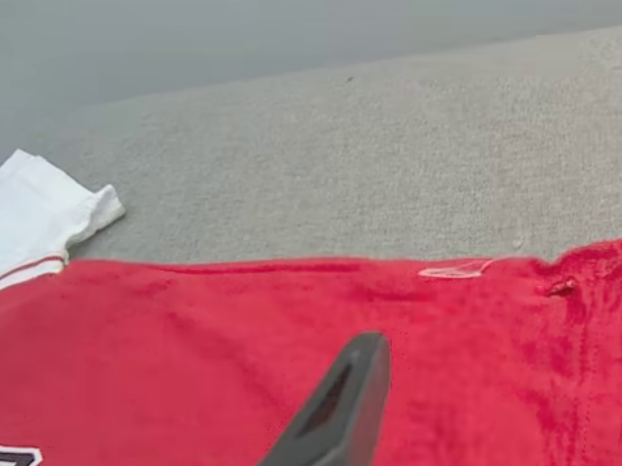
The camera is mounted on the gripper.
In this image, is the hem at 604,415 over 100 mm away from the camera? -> Yes
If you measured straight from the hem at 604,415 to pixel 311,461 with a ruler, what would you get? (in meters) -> About 0.151 m
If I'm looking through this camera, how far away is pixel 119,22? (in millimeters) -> About 791 mm
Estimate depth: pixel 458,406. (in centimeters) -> About 21.9 cm
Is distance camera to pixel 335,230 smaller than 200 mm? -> No
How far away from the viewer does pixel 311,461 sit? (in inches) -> About 3.2 in
